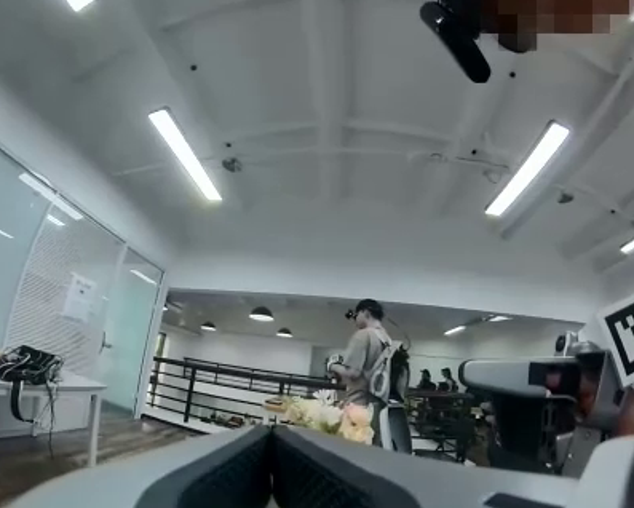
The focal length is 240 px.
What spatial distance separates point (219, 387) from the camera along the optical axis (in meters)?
2.997

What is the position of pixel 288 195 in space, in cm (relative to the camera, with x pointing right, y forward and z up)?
(-43.7, 389.1, 93.8)

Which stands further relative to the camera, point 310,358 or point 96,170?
point 310,358

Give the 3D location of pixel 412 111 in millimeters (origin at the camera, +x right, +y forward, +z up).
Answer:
(1105, 2642, 1620)

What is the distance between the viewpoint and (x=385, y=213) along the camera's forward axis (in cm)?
395.3

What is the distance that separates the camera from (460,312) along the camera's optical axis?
133.65 inches

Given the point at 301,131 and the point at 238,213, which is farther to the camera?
the point at 238,213

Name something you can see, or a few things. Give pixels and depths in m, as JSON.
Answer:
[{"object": "person", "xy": [364, 353], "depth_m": 1.614}]

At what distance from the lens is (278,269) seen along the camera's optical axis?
11.703ft

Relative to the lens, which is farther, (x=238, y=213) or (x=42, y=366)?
(x=238, y=213)

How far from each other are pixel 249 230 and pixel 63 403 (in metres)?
3.485

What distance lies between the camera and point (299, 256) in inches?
143.72

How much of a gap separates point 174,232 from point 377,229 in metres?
3.279

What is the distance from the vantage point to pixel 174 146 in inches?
76.06

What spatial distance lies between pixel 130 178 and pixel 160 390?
3.246 metres

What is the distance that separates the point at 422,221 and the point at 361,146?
61.16 inches

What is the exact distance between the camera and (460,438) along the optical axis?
2.187m

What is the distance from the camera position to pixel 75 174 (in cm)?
179.7
